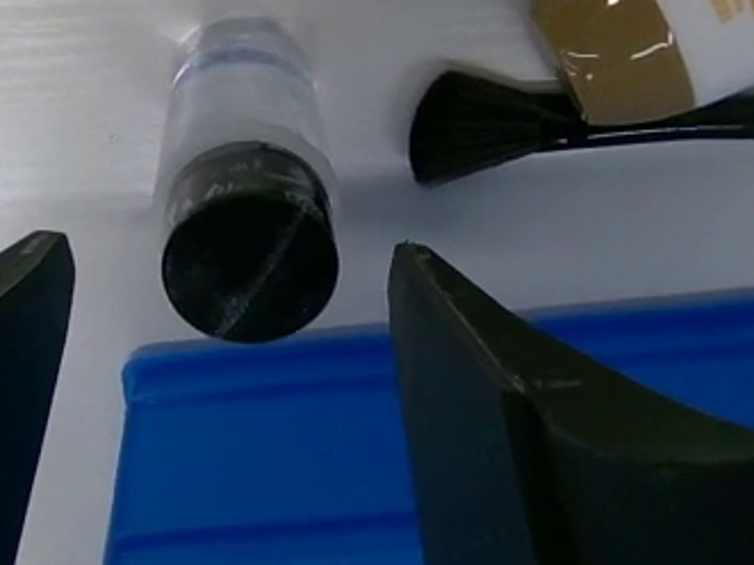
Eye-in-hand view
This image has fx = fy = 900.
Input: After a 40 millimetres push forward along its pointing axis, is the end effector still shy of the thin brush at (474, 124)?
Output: Yep
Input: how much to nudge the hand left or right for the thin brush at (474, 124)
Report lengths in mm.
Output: Right: 60 millimetres
